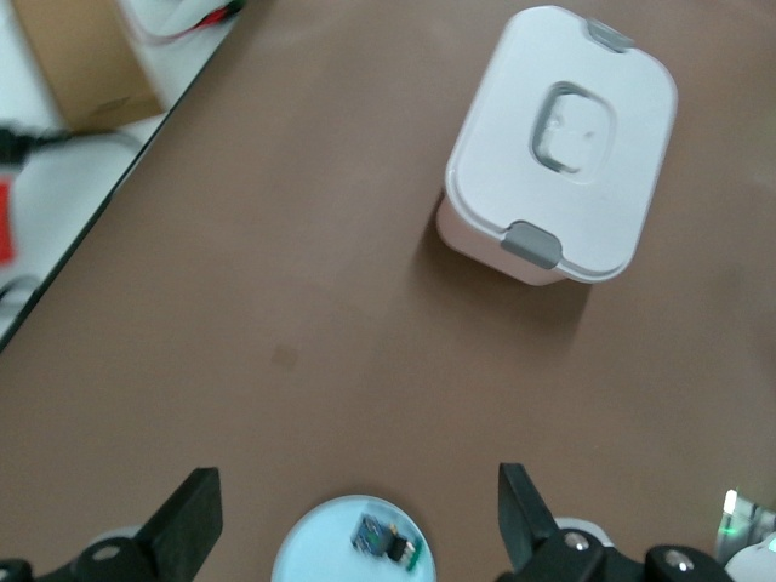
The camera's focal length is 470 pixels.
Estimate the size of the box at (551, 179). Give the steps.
Actual size ≈ 33.5 cm
Edge pixels: (514, 277), (610, 28)
Size in the image = √((610 − 514)² + (277 − 28)²) = 267 px
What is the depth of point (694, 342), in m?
0.696
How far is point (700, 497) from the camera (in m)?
0.644
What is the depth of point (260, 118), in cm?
65.1
